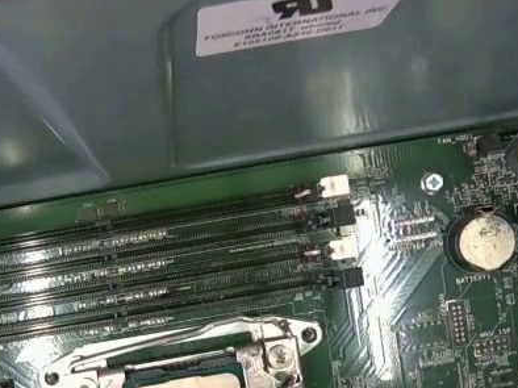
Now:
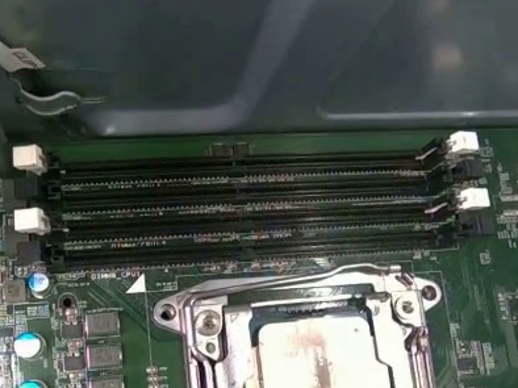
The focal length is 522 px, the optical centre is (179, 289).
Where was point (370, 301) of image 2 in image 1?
[241, 356]
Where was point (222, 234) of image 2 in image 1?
[98, 298]
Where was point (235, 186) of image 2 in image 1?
[105, 251]
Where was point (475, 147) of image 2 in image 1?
[345, 192]
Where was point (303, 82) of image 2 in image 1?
[140, 159]
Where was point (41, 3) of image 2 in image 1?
out of view
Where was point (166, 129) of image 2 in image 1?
[34, 197]
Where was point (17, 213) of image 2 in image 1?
out of view
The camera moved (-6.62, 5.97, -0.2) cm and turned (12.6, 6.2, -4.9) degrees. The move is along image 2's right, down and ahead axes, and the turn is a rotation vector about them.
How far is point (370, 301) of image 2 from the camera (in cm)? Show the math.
Match in image 1: (241, 356)
Lens distortion: small
Corrected for the turn = (241, 356) rotated by (-12.6, -6.2, 4.9) degrees = (175, 480)
Disparity in x = 175 − 370 = -195 px
Pixels from centre = 175 − 179 = -4 px
Depth = (focal length × move right − pixels from centre × move ahead) / disparity = (522 × (-6.62) − (-4) × (-0.2)) / (-195) = (-3455.64 − 0.8) / (-195) = -3456.44 / (-195) = 17.7 cm
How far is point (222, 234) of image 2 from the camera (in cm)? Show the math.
Match in image 1: (98, 298)
Lens distortion: small
Corrected for the turn = (98, 298) rotated by (-12.6, -6.2, 4.9) degrees = (30, 407)
Disparity in x = 30 − 222 = -192 px
Pixels from centre = 30 − 179 = -149 px
Depth = (focal length × move right − pixels from centre × move ahead) / disparity = (522 × (-6.62) − (-149) × (-0.2)) / (-192) = (-3455.64 − 29.8) / (-192) = -3485.44 / (-192) = 18.2 cm
